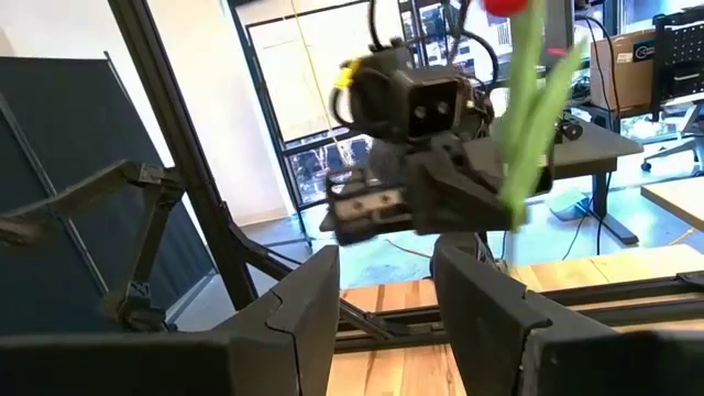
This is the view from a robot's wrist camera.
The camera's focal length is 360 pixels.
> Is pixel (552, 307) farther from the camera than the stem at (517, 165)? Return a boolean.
false
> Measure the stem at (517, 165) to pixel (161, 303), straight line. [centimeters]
Looks like 271.8 centimeters.
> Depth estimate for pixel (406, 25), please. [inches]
About 114.2 inches.
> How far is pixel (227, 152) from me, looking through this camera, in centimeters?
That's 320.6 centimeters.
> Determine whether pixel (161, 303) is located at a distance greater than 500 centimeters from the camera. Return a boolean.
false
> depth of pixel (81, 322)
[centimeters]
Roughly 187.2 centimeters.
